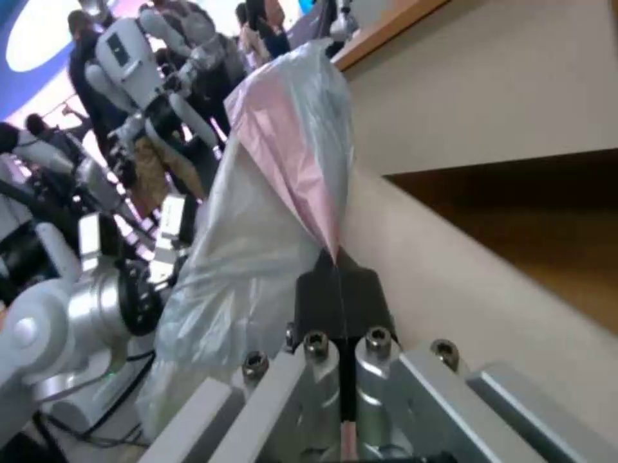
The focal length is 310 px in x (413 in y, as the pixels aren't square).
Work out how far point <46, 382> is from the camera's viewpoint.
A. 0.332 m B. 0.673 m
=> A.
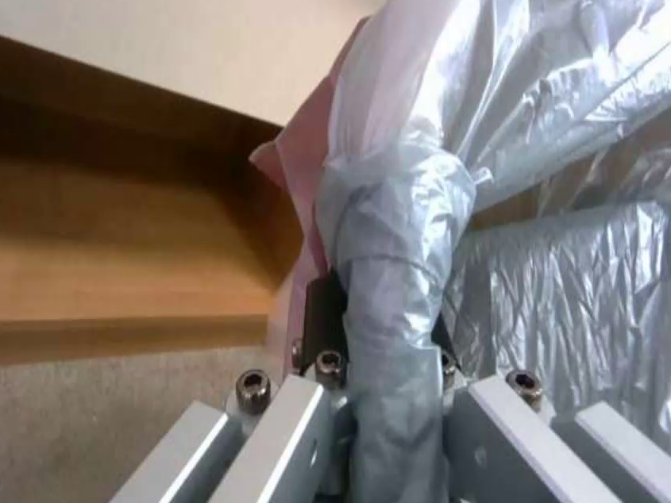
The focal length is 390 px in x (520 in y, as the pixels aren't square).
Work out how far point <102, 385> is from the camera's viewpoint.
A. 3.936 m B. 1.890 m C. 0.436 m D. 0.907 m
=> C.
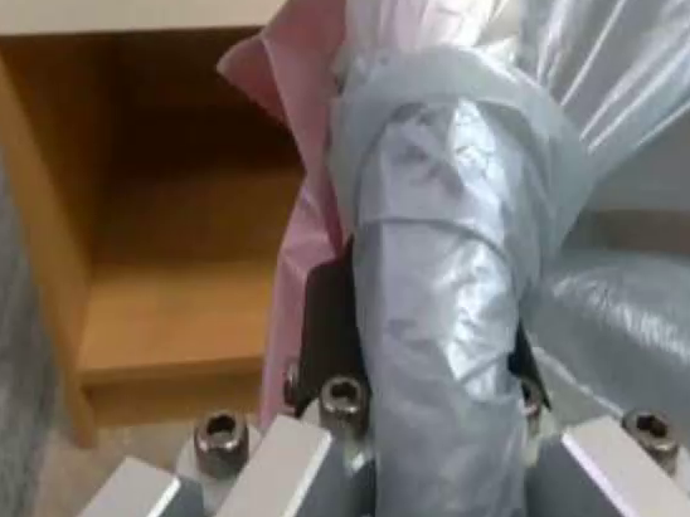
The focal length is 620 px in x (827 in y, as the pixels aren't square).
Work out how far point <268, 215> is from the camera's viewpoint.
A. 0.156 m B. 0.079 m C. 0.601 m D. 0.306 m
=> C.
